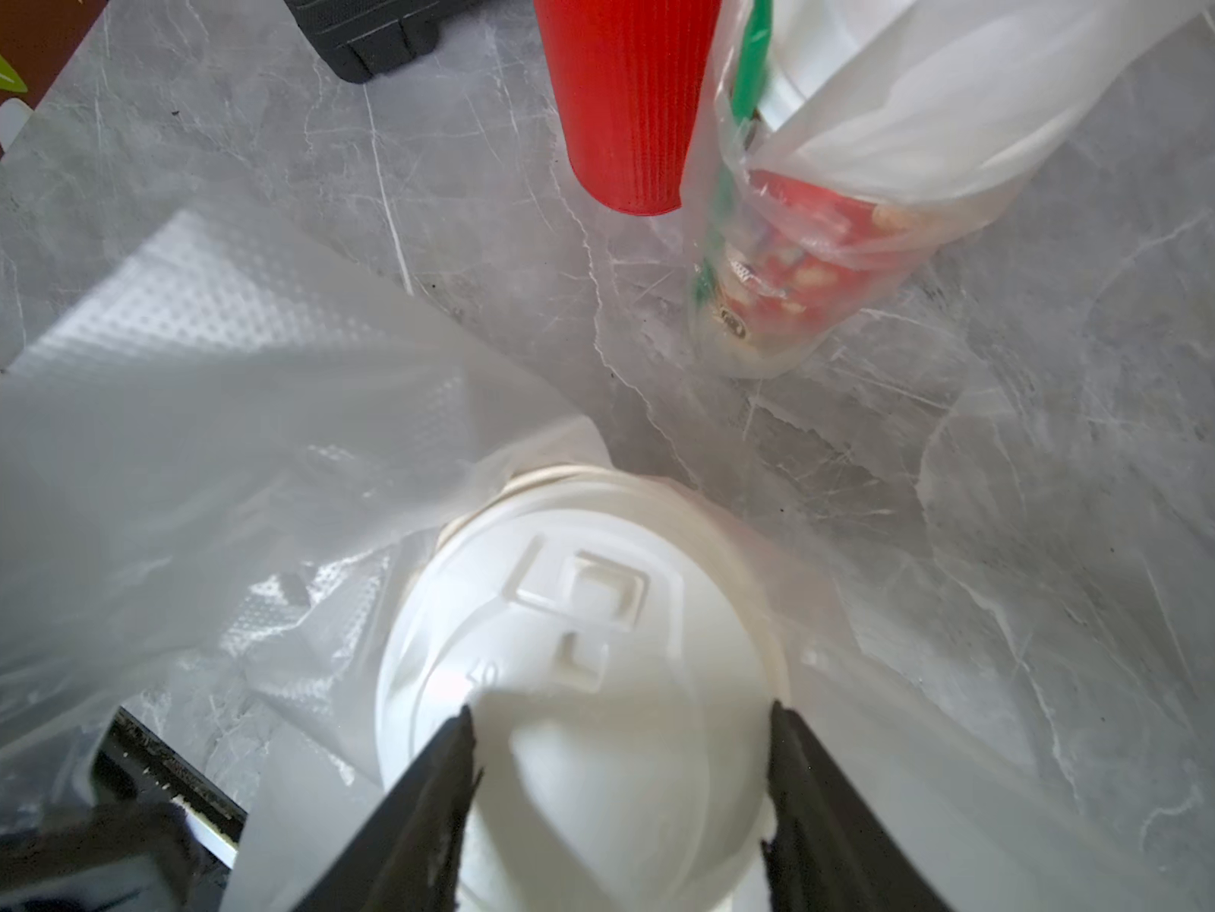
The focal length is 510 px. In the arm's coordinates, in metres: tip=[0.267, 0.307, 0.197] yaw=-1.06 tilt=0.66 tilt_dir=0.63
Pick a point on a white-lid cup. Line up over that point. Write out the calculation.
White-lid cup: at (575, 625)
Spot straight below the gripper: (609, 747)
Error right in the image: about -0.005 m
Error up in the image: about 0.021 m
Image right, in the arm's axes = (cos(yaw), sin(yaw)) = (cos(-1.06), sin(-1.06)) = (0.489, -0.872)
Image up, in the arm's axes = (-sin(yaw), cos(yaw)) = (0.872, 0.489)
Move = error right * image right + error up * image up = -0.005 * (0.489, -0.872) + 0.021 * (0.872, 0.489) = (0.016, 0.015) m
Target = tip + move = (0.267, 0.307) + (0.016, 0.015) = (0.283, 0.322) m
Distance to move = sqrt(0.016^2 + 0.015^2) = 0.022 m
Already lined up (within 0.02 m)? 0.022 >= 0.02, so no
